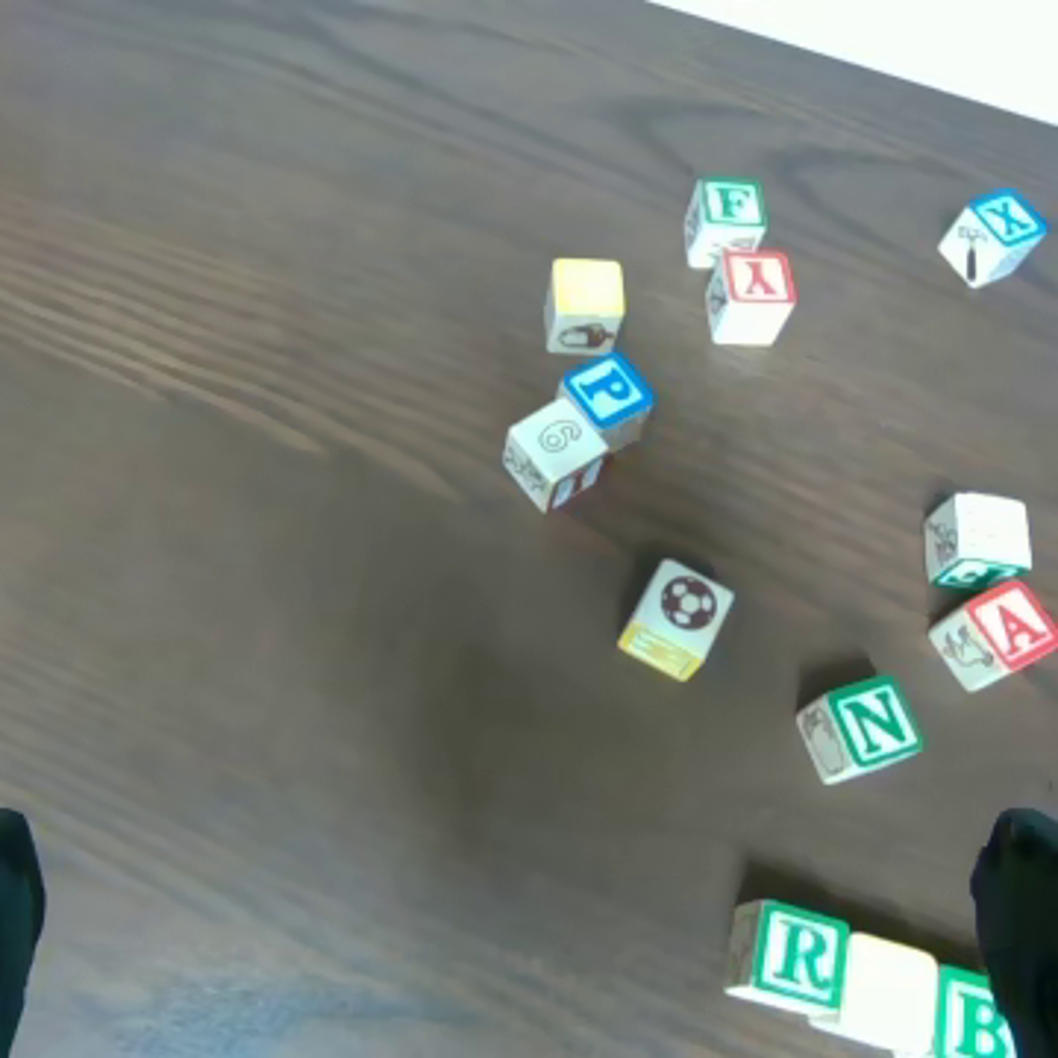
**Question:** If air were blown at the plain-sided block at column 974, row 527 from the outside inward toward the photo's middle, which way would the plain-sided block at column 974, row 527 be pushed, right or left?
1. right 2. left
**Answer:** 2. left

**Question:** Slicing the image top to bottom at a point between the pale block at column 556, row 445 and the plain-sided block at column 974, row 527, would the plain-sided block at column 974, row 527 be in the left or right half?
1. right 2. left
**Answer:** 1. right

